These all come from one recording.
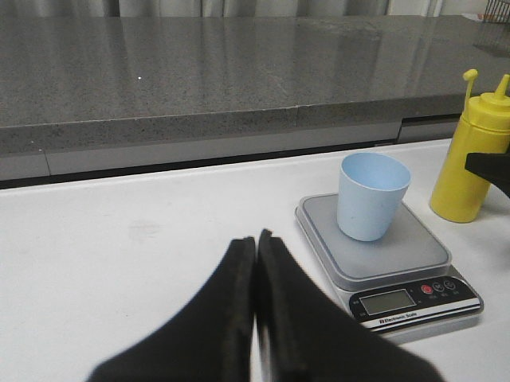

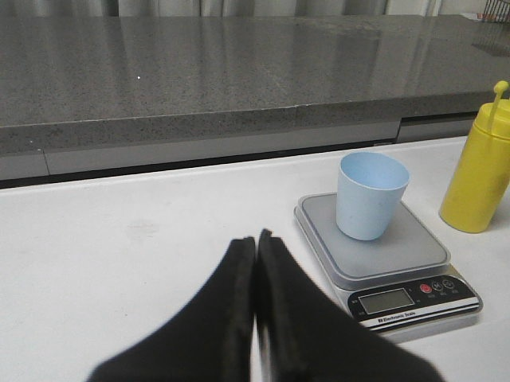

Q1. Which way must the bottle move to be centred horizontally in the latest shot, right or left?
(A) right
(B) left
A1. B

